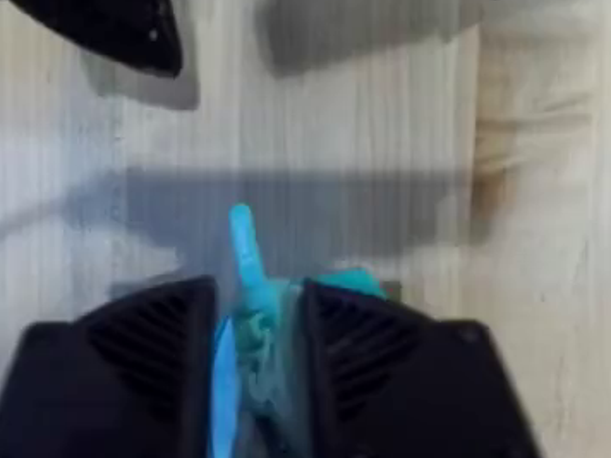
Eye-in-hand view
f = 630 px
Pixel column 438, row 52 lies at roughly 24.9 cm from the camera.
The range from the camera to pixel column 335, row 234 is 24.9 cm.
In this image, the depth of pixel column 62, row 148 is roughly 23.6 cm.
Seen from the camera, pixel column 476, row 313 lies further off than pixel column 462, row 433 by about 12.7 cm.
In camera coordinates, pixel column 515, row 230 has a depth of 25.7 cm.
